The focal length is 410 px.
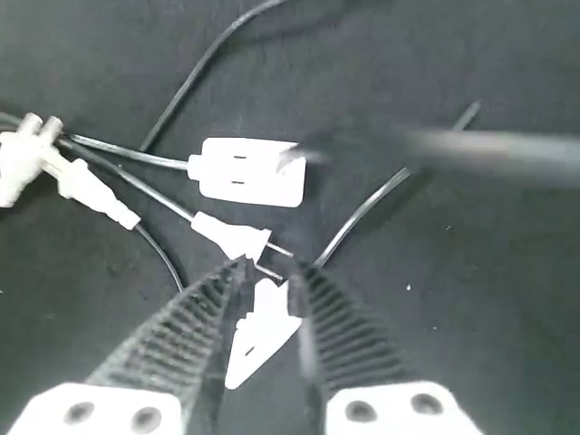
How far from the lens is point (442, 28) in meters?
0.21

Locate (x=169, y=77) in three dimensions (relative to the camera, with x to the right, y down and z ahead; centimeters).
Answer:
(-5.8, -6.7, 20.7)

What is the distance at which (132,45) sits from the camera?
206 millimetres

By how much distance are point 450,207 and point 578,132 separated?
0.07 m

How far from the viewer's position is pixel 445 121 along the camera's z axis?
0.21m

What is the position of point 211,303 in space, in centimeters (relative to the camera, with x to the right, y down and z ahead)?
(-1.9, 2.3, 10.4)

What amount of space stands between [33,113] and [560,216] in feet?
0.90

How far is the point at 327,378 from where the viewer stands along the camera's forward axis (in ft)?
0.27

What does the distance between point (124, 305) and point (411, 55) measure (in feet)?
0.64

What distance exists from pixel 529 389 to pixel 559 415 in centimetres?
2.3

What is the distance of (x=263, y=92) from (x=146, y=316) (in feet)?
0.43

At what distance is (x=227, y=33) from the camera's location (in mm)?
206

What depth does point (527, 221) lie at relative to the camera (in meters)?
0.21

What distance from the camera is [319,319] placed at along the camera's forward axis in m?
0.10

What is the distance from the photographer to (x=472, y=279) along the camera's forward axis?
0.21 metres

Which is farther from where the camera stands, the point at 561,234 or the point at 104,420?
the point at 561,234

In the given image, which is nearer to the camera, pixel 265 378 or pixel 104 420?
pixel 104 420

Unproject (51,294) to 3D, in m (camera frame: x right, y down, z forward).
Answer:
(-0.121, 0.043, 0.213)

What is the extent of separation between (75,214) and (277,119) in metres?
0.11

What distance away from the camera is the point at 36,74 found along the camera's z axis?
207 mm
